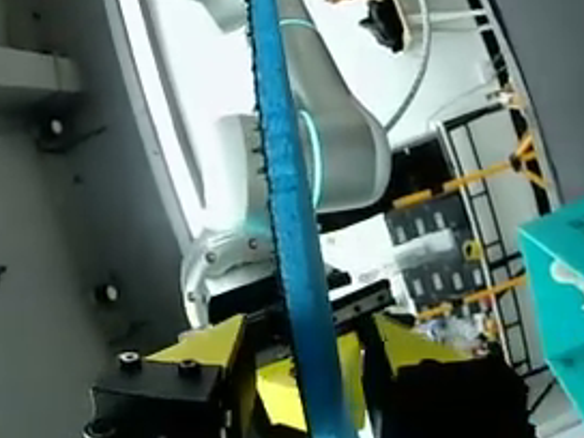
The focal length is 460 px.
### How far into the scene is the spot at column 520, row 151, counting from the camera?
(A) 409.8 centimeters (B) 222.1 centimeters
(B) 222.1 centimeters

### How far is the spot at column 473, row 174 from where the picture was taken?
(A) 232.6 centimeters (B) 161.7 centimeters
(A) 232.6 centimeters

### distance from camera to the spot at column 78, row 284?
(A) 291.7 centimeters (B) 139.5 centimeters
(A) 291.7 centimeters

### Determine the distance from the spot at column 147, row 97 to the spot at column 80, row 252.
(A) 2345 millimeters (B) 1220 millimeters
(B) 1220 millimeters

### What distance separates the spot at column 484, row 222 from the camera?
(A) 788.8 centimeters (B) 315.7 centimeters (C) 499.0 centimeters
(B) 315.7 centimeters

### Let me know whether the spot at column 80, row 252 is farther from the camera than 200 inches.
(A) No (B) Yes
(A) No

